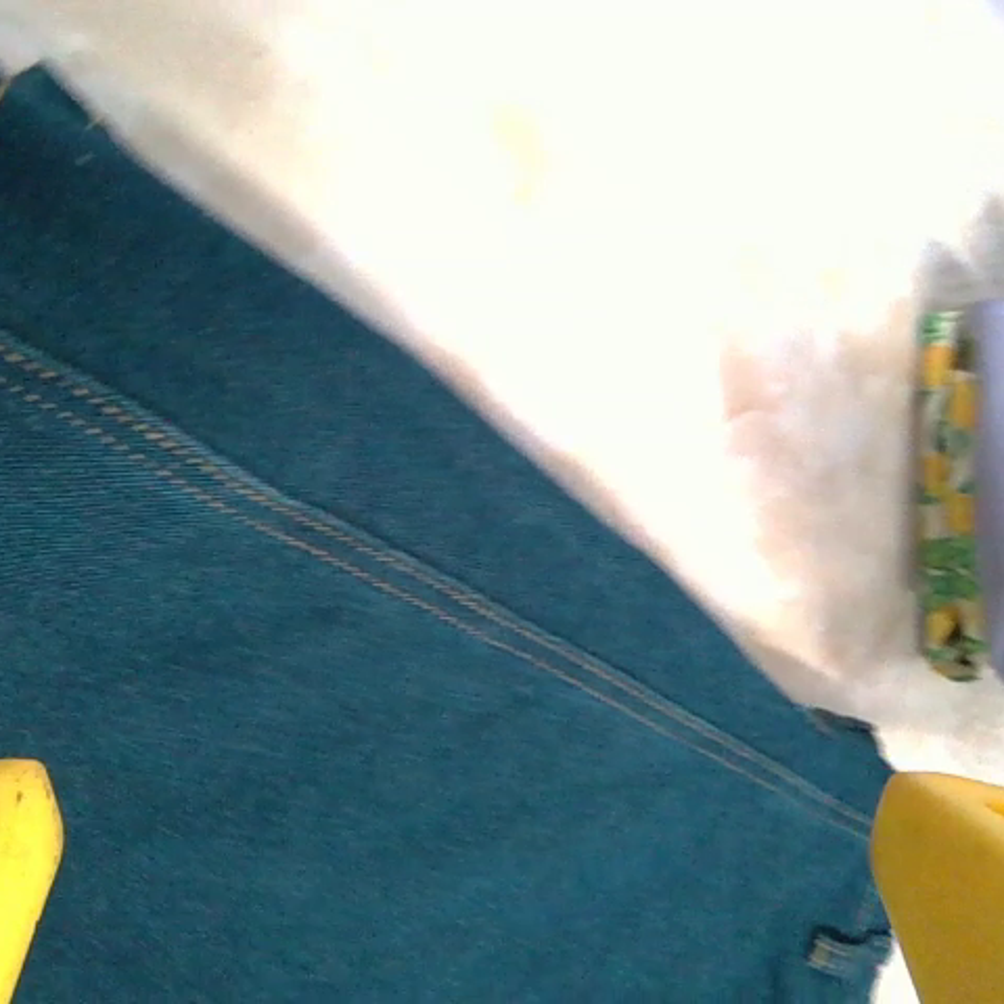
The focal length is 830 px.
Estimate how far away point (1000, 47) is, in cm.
43.4
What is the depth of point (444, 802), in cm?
21.7
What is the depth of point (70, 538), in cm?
15.8
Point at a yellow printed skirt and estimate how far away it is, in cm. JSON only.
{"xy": [946, 503], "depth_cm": 40.0}
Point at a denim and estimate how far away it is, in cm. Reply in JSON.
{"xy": [222, 628], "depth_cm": 17.8}
